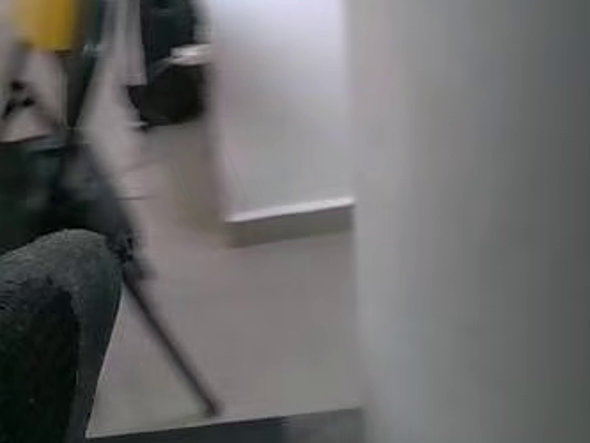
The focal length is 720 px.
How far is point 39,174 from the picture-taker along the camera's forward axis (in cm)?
94.6

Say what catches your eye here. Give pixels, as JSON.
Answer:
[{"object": "leg", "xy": [583, 174]}]

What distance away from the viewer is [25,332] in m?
0.076

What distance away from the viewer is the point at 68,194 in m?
0.872

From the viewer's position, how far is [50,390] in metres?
0.077
